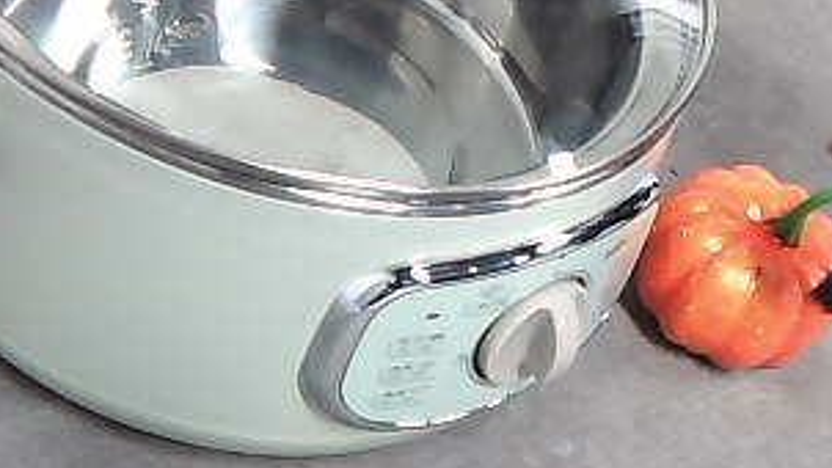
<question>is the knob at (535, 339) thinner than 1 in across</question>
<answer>no</answer>
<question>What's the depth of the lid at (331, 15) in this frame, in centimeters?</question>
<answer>48.6 cm</answer>
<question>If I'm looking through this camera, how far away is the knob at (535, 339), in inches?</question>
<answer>14.1 in</answer>
